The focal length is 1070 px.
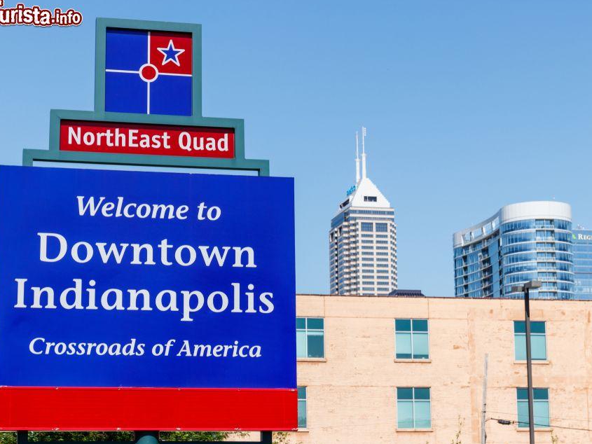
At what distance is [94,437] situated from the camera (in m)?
40.4

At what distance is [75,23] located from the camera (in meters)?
28.7

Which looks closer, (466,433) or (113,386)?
(113,386)

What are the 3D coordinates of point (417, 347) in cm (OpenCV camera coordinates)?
(667, 692, 5867)

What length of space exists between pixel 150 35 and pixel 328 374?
42.1 meters

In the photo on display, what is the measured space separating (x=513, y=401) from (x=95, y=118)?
4695 centimetres

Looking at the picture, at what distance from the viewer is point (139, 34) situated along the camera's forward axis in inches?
654

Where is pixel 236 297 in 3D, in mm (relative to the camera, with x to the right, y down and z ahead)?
(-904, 1154, 16161)

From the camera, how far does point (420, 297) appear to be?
5981 cm

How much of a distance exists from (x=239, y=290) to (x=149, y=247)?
4.96ft

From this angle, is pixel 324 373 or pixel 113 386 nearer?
pixel 113 386

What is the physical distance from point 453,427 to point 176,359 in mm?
44597

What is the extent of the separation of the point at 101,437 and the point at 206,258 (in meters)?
25.3

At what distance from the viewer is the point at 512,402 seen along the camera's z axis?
194 feet

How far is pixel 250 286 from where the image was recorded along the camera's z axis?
1624 cm

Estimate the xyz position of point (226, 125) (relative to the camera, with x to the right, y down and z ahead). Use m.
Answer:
(-1.08, -1.52, 16.64)

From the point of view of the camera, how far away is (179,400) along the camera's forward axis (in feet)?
51.8

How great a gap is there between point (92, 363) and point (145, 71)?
459 cm

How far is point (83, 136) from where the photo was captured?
53.3 feet

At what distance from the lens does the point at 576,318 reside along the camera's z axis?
60.7 metres

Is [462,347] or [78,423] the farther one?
[462,347]
